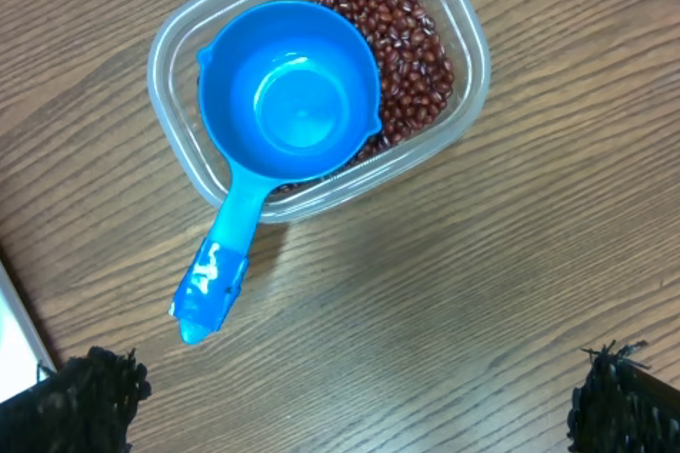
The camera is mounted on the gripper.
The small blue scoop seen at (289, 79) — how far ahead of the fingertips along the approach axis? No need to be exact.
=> around 8 inches
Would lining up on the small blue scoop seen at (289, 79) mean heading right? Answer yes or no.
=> no
